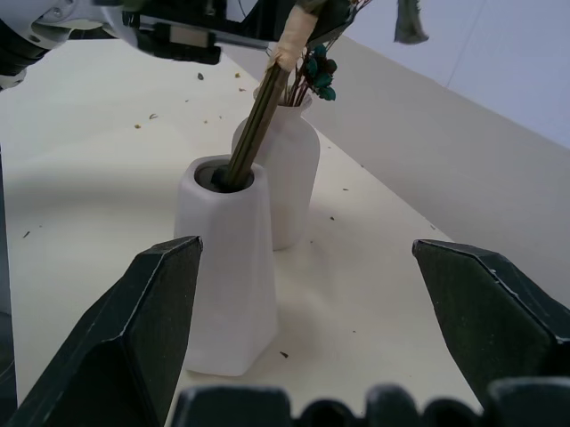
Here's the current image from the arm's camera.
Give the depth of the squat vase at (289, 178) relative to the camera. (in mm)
283 millimeters
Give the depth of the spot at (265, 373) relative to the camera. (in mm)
243 millimeters
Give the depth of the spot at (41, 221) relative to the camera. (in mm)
324 millimeters
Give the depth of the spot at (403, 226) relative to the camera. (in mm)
391 millimeters
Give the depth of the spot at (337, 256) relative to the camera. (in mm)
341 millimeters
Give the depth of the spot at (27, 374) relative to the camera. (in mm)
224 millimeters
